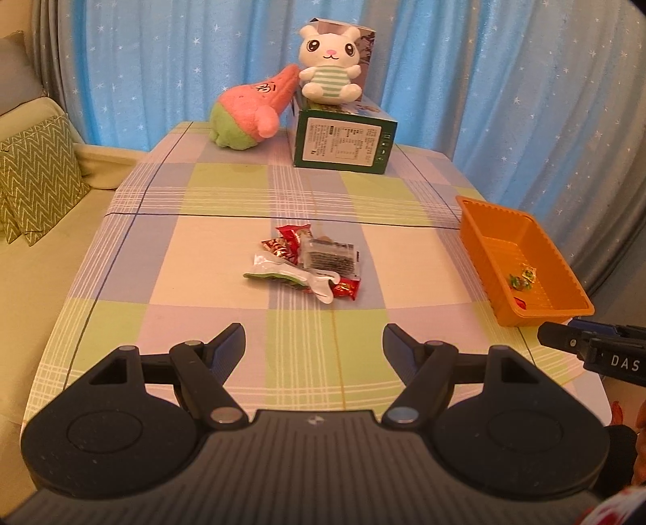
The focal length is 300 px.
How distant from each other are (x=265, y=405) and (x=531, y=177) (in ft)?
3.770

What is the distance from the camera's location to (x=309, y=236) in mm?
410

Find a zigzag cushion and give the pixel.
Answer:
[36,177]

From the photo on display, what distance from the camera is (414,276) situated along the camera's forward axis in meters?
0.431

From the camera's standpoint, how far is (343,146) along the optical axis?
594 mm

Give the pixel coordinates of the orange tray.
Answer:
(561, 311)

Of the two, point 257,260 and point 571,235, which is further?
point 571,235

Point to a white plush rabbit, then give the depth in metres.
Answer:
[329, 68], 0.515 metres

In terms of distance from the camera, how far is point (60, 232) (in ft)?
2.619

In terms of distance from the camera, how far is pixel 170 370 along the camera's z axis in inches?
3.38

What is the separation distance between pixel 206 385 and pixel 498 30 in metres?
1.046

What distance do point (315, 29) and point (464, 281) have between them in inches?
23.01

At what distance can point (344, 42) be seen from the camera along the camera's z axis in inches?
19.62

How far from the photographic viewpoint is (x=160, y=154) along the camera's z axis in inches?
22.99

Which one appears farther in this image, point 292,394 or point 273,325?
point 273,325

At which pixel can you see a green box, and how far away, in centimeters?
(343, 145), 59.2 centimeters

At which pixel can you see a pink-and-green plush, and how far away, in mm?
(250, 117), 575 mm

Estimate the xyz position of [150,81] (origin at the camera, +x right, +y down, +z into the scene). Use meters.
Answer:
(-0.622, -0.659, 0.881)

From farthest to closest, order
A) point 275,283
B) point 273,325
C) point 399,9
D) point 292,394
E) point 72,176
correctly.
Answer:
1. point 72,176
2. point 399,9
3. point 275,283
4. point 273,325
5. point 292,394

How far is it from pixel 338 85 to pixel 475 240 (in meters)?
0.390

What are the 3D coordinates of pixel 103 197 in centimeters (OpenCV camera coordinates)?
(-84.3, -22.9, 97.4)

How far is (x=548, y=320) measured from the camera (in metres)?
0.351
